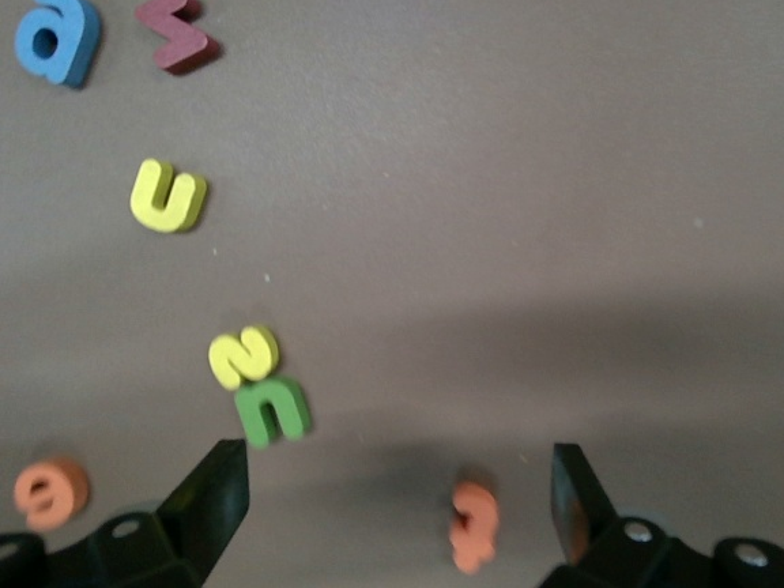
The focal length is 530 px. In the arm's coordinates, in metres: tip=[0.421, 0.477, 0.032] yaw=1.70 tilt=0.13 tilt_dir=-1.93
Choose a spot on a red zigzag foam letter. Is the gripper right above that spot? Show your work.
Red zigzag foam letter: at (188, 49)
Where the gripper would land: (421, 413)
Offset right in the image ≈ -0.082 m
Offset up in the image ≈ 0.137 m
Image right, in the arm's axes = (cos(yaw), sin(yaw)) = (cos(1.70), sin(1.70)) = (-0.129, 0.992)
Image up, in the arm's axes = (-sin(yaw), cos(yaw)) = (-0.992, -0.129)
Move = offset right × image right + offset up × image up = -0.082 × (-0.129, 0.992) + 0.137 × (-0.992, -0.129) = (-0.125, -0.099) m
Goal = tip + move = (0.421, 0.477) + (-0.125, -0.099) = (0.296, 0.378) m
Length of the move = √((-0.125)² + (-0.099)²) = 0.159 m
Lined up (within 0.02 m)? 0.159 ≥ 0.02, so no
